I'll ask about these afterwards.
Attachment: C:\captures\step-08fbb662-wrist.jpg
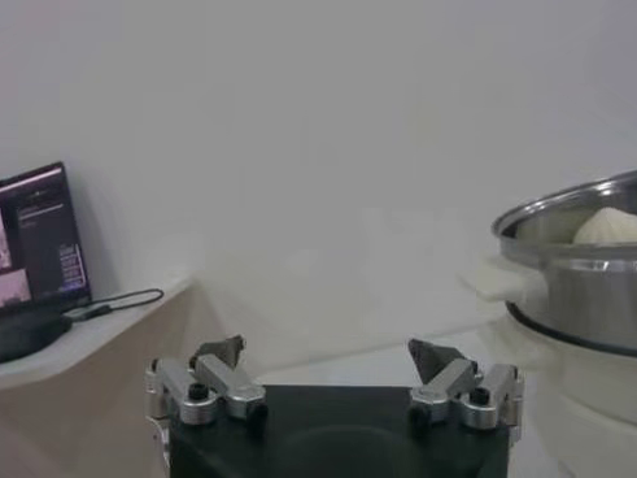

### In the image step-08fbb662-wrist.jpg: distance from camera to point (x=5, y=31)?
82.7 cm

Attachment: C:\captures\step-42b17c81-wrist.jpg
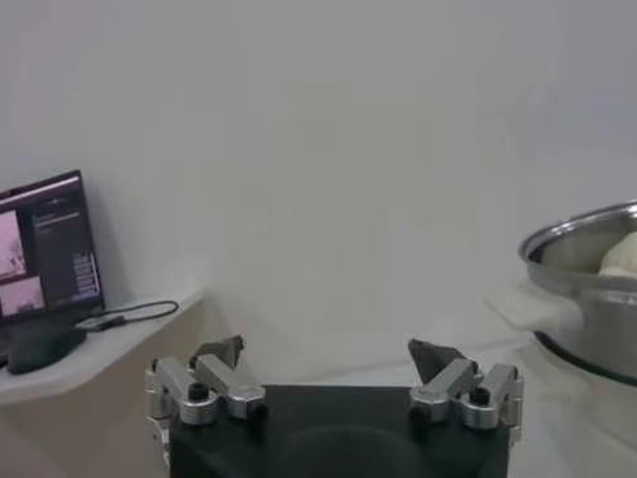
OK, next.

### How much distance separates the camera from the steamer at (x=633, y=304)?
26.4 cm

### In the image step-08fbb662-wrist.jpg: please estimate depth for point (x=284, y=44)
72.1 cm

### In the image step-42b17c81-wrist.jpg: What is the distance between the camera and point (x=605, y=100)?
62.8 cm

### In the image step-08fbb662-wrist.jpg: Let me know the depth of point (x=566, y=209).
46.6 cm

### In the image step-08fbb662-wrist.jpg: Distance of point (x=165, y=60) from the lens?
76.6 cm

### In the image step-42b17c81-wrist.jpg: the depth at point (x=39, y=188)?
82.6 cm

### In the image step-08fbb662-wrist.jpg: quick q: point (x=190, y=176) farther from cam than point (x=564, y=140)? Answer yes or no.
Yes

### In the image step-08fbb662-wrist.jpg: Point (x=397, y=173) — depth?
69.8 cm

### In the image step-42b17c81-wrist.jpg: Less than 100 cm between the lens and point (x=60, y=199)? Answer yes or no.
Yes

